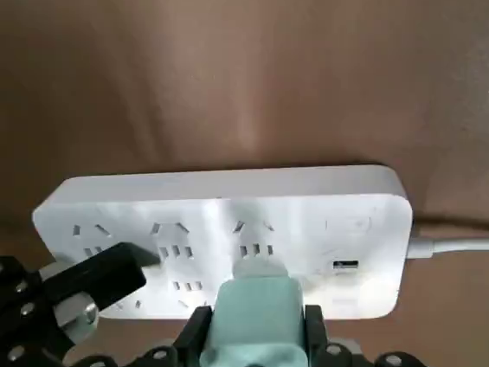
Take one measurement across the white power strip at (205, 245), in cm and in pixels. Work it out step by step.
Actual size ≈ 17.9 cm
Edge pixels: (49, 249), (407, 240)
Size in pixels = √((407 − 49)² + (249 − 240)²) = 358 px
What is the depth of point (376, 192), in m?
0.146
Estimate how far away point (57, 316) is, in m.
0.135
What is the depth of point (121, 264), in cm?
15.6
